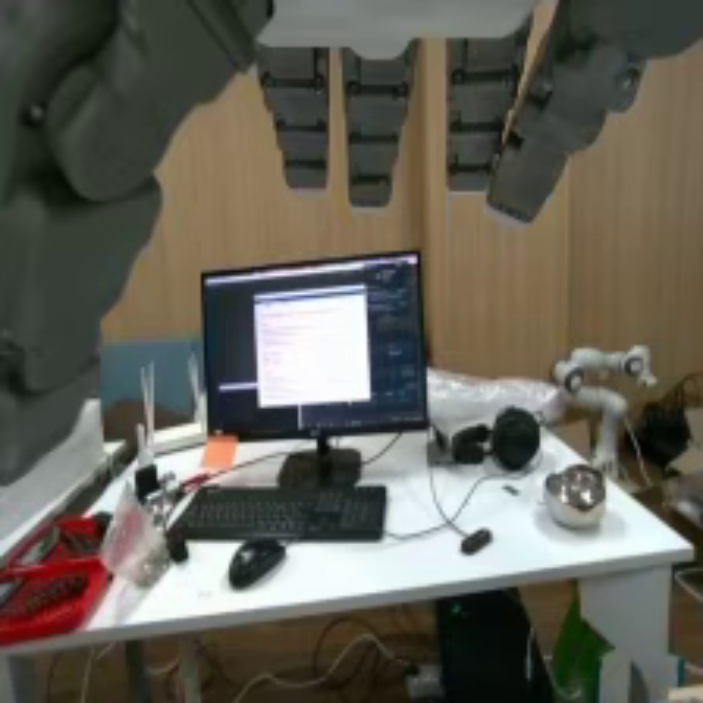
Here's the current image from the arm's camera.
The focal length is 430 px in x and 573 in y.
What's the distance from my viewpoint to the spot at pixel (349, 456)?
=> about 112.7 cm
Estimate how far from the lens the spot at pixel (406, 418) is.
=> about 103.9 cm
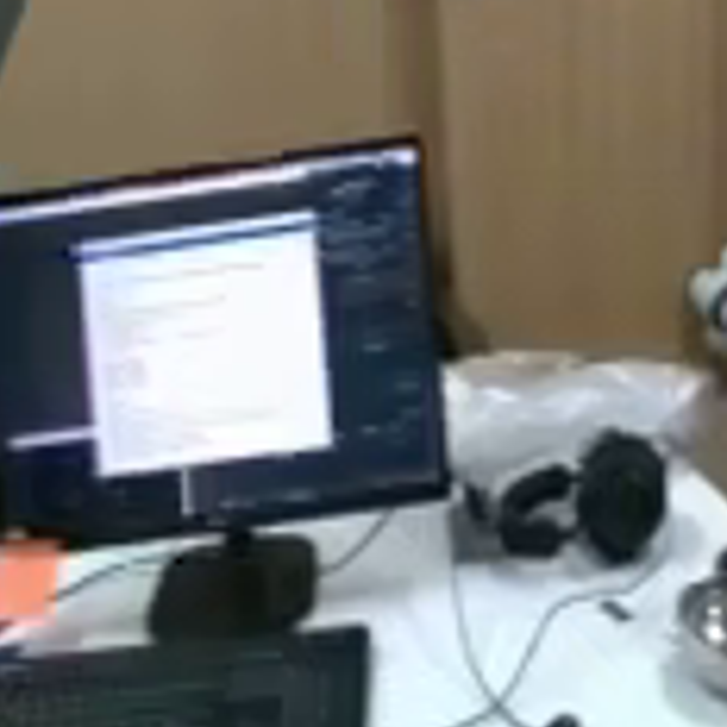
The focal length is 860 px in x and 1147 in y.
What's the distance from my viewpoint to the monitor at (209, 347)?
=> about 103.0 cm
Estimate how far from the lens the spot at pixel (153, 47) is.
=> about 265.0 cm
